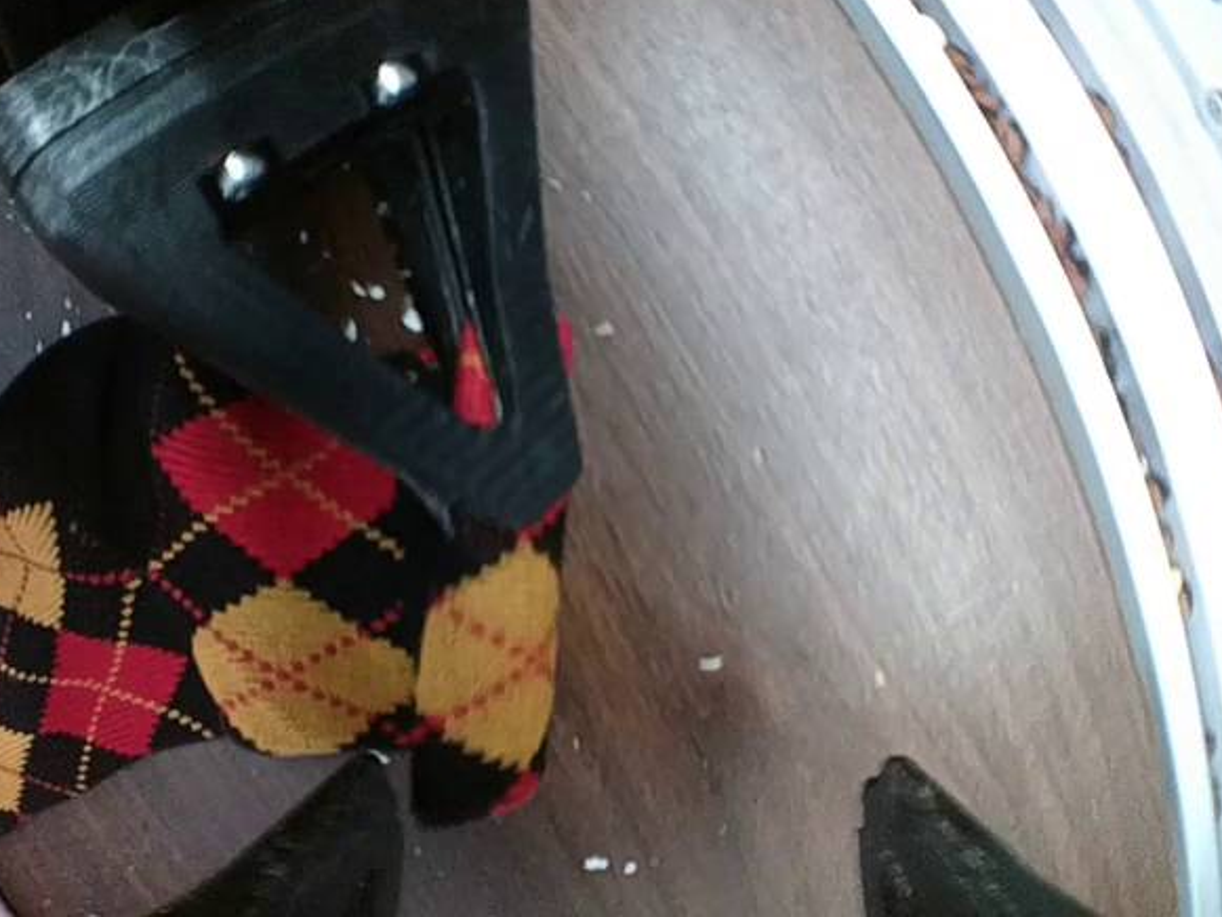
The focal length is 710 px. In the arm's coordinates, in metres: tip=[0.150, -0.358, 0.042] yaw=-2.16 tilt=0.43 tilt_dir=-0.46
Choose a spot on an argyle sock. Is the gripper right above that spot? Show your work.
Argyle sock: at (181, 568)
Going straight down, the gripper lands at: (642, 709)
Offset right in the picture: about -0.090 m
Offset up in the picture: about 0.027 m
Picture right, in the arm's axes = (cos(yaw), sin(yaw)) = (cos(-2.16), sin(-2.16)) = (-0.556, -0.831)
Picture up, in the arm's axes = (-sin(yaw), cos(yaw)) = (0.831, -0.556)
Move = offset right * picture right + offset up * picture up = -0.090 * (-0.556, -0.831) + 0.027 * (0.831, -0.556) = (0.072, 0.060) m
Goal = tip + move = (0.150, -0.358) + (0.072, 0.060) = (0.222, -0.298) m
Distance to move = sqrt(0.072^2 + 0.060^2) = 0.094 m
Lined up (within 0.02 m)? 0.094 >= 0.02, so no
